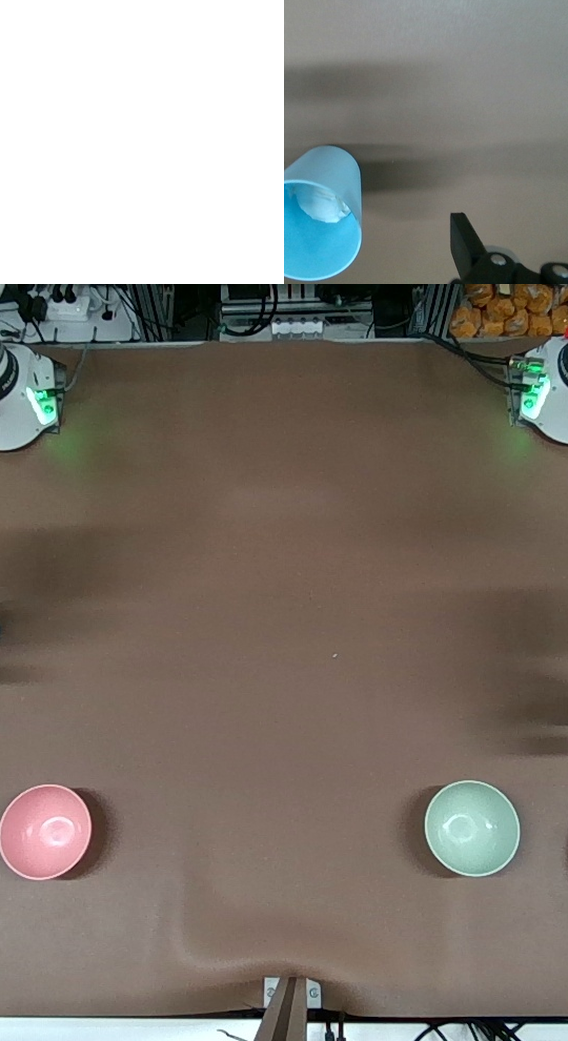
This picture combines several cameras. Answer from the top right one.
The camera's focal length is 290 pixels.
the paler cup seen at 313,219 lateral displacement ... Left 5 cm.
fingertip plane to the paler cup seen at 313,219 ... 8 cm.
